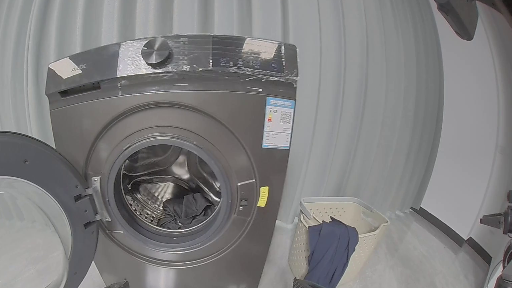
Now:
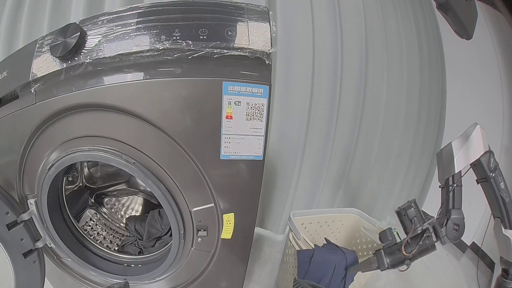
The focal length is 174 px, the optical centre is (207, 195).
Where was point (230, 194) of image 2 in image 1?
[266, 173]
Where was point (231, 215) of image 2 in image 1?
[266, 188]
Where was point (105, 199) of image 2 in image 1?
[141, 186]
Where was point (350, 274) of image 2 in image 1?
[352, 245]
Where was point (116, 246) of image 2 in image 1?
[157, 224]
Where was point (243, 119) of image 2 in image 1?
[278, 122]
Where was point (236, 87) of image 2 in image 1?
[275, 101]
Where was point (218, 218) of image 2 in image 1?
[257, 190]
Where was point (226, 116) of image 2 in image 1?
[267, 119]
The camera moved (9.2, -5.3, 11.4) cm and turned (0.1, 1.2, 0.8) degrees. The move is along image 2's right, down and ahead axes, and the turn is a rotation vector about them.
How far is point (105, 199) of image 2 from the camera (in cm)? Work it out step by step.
Same point in image 1: (141, 186)
Lens distortion: too large to triangulate
Depth ≈ 61.9 cm
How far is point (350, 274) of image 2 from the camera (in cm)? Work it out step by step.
Same point in image 1: (352, 245)
Lens distortion: too large to triangulate
Depth ≈ 35.2 cm
